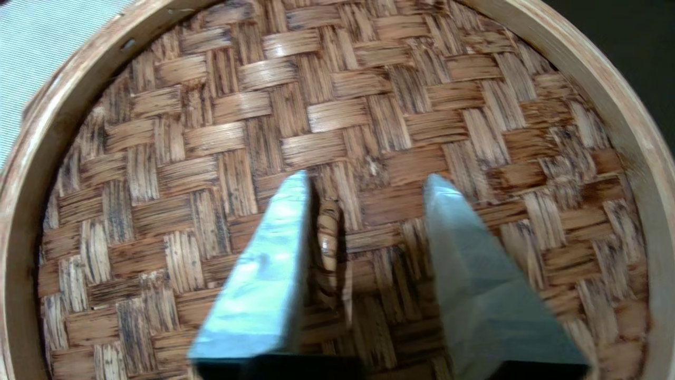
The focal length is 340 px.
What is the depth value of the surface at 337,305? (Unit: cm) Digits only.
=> 12.5
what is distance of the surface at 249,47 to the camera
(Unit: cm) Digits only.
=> 14.2
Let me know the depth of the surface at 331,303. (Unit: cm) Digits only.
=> 12.5
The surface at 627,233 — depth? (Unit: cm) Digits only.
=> 13.7
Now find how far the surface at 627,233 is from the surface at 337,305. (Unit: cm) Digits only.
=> 12.1
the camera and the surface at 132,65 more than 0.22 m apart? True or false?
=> false
